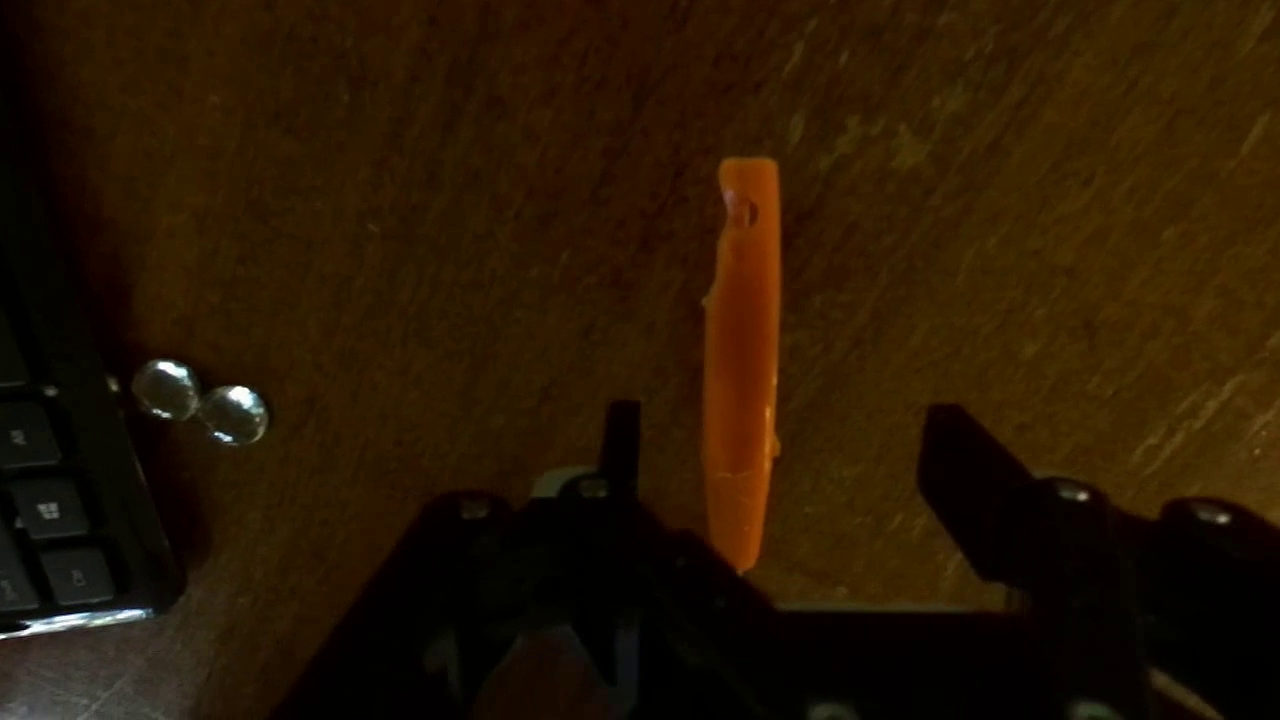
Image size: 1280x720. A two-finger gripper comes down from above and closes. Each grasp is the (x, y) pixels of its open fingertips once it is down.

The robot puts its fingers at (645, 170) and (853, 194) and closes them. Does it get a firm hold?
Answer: No

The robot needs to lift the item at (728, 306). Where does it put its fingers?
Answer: [[656, 340], [799, 339]]

